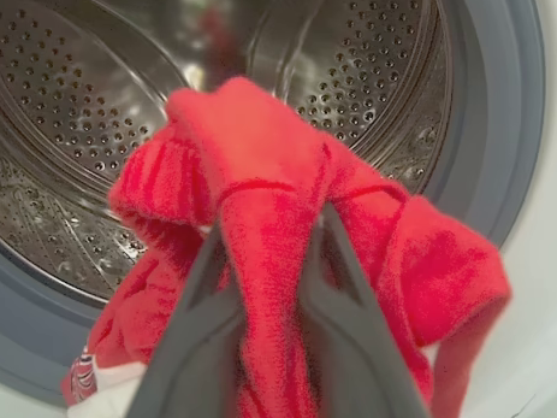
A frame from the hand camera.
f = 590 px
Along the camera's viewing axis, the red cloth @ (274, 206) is 8.8 cm out.
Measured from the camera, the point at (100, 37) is 58.1 cm away.
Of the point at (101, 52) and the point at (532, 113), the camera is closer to the point at (532, 113).
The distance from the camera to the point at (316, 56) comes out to 58.6 cm.
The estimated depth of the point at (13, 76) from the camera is 59.9 cm.
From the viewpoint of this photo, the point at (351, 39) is 57.0 cm away.
